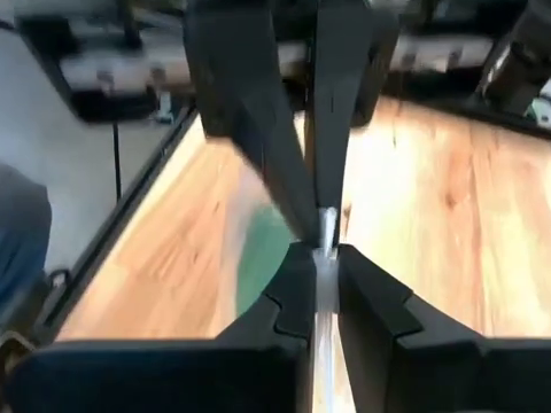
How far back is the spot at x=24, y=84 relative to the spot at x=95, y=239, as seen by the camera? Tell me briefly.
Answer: 1211 mm, approximately.
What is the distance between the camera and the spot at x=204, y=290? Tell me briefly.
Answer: 291 mm, roughly.
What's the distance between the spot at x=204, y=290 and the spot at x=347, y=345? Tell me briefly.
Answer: It comes to 219 mm.
